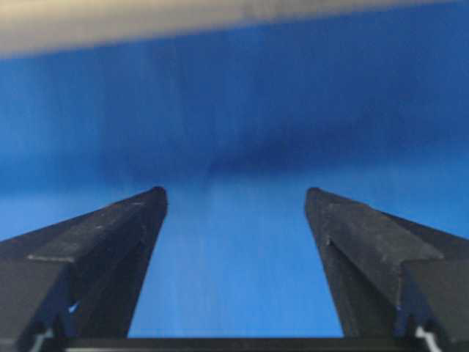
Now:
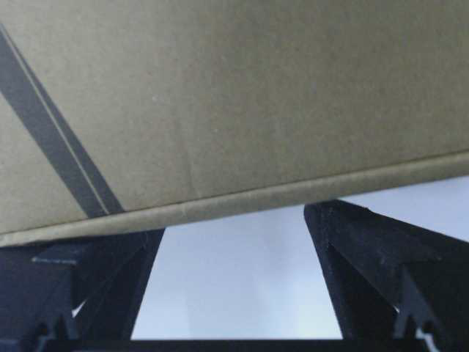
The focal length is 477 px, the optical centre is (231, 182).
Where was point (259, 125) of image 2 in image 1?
out of view
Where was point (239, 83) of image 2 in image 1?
out of view
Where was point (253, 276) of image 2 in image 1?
out of view
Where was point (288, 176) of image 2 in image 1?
out of view
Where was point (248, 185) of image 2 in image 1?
out of view
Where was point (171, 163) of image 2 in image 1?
out of view
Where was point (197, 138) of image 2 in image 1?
out of view
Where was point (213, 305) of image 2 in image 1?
out of view
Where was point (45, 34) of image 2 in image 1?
out of view
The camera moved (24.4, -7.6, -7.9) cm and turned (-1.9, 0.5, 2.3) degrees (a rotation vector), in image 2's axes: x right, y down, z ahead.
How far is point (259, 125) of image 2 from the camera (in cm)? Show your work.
Match in image 1: out of view, so can't triangulate
Depth ≈ 8.9 cm
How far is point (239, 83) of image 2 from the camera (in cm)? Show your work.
Match in image 1: out of view, so can't triangulate
Depth ≈ 8.6 cm
